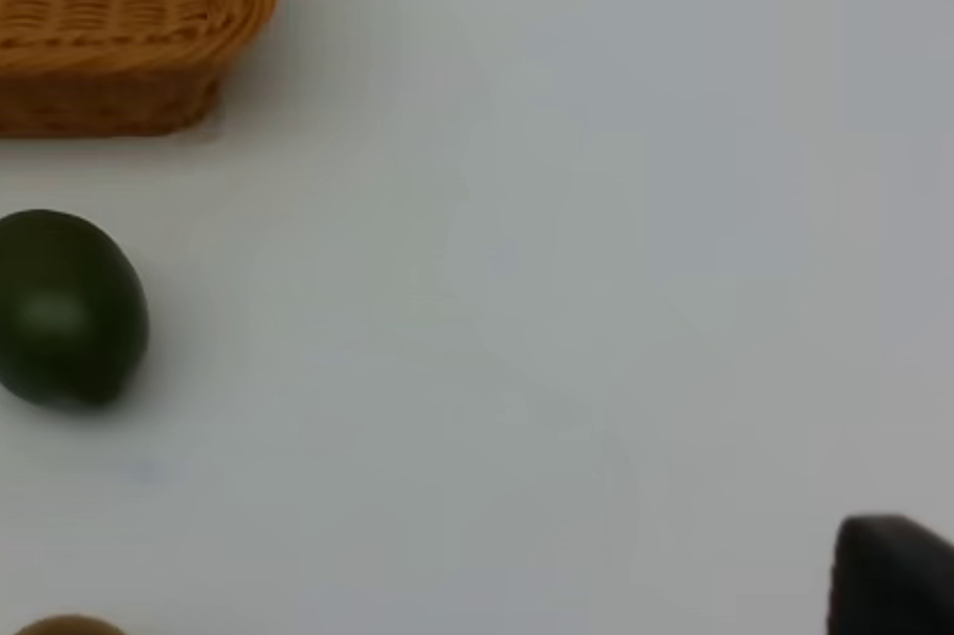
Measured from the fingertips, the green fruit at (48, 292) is 32.2 centimeters away.
